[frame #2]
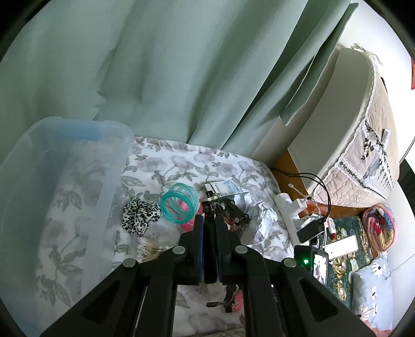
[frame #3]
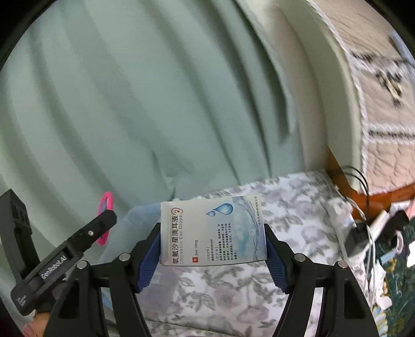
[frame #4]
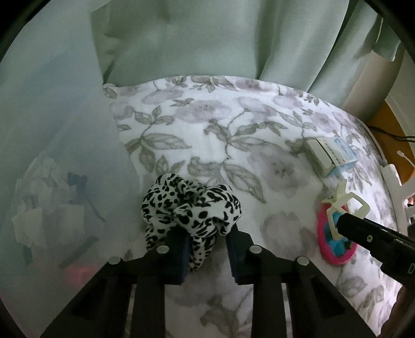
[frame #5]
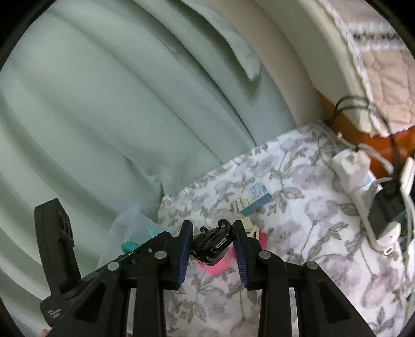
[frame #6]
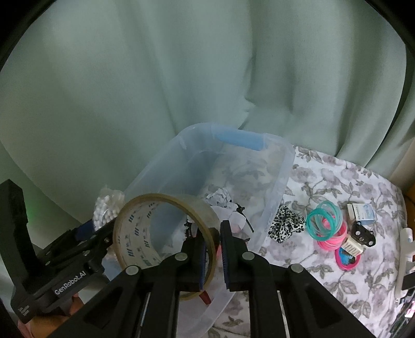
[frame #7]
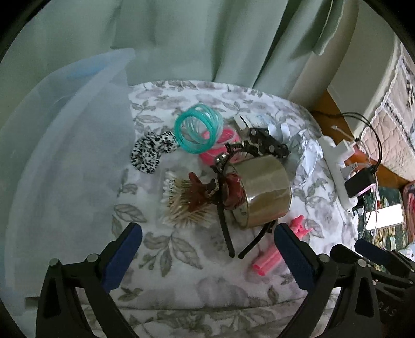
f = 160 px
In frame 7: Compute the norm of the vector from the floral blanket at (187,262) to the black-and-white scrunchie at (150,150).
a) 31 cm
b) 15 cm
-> b) 15 cm
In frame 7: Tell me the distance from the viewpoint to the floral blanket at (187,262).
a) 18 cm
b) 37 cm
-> a) 18 cm
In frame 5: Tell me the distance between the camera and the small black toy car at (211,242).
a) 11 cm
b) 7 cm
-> a) 11 cm
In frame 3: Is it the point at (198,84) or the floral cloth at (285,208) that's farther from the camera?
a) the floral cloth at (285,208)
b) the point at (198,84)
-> a) the floral cloth at (285,208)
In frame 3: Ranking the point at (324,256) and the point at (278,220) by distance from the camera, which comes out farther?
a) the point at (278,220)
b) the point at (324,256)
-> a) the point at (278,220)
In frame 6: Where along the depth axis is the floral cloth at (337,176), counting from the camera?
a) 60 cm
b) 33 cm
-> b) 33 cm
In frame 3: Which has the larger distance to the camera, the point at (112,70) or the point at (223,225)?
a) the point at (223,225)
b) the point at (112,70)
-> b) the point at (112,70)
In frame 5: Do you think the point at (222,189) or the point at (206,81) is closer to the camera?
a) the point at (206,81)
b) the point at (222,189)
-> a) the point at (206,81)
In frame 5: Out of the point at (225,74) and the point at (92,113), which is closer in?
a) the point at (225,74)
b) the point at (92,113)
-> a) the point at (225,74)
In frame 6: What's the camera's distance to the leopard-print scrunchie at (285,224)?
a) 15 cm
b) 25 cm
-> b) 25 cm
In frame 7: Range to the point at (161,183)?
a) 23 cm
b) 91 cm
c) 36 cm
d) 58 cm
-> a) 23 cm
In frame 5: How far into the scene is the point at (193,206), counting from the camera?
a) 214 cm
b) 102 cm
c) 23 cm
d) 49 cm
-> d) 49 cm
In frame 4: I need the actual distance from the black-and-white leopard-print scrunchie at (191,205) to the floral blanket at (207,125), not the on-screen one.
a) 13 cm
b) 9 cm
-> a) 13 cm
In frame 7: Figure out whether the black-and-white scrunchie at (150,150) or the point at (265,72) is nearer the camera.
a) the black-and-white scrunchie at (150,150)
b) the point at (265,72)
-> a) the black-and-white scrunchie at (150,150)
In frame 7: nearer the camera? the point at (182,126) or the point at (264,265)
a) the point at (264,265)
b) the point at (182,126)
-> a) the point at (264,265)
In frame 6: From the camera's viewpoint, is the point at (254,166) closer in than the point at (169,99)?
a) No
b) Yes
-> a) No
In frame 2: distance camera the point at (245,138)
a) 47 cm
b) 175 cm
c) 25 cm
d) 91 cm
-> a) 47 cm
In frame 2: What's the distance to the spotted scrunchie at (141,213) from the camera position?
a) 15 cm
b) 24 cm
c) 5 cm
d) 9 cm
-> b) 24 cm
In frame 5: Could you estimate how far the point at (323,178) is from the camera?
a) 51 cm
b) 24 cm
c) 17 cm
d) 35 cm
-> b) 24 cm
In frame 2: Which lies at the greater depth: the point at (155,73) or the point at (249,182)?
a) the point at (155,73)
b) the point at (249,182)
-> b) the point at (249,182)
